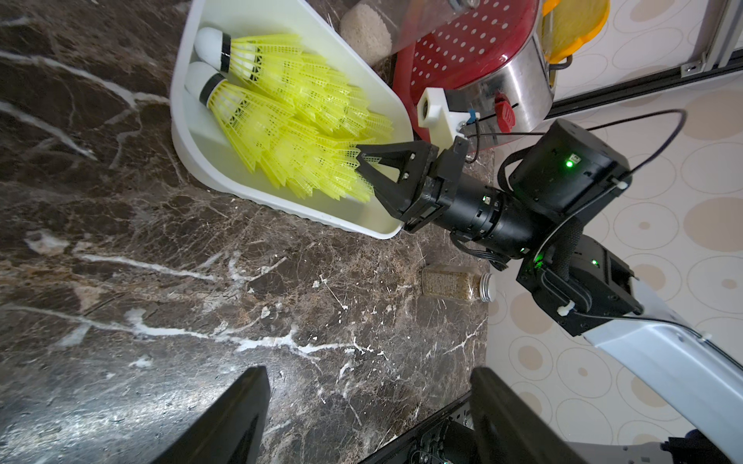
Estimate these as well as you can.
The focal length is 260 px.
Input: Should the arm shift up or down, in the image from its camera, to be aimed at the white storage box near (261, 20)? Use a full sentence.
Output: In the camera picture, the jaws need to travel toward the white storage box by going up.
Input: How far forward, along the gripper's axis, is the white storage box from the tips of the jaws, in cm? Round it. Use a full sentence.
Output: The fingertips would draw level with the white storage box after a forward move of 21 cm.
Input: The white storage box: left or right of the hand? Use a full sentence.
Output: With respect to the fingers, the white storage box is located on the left.
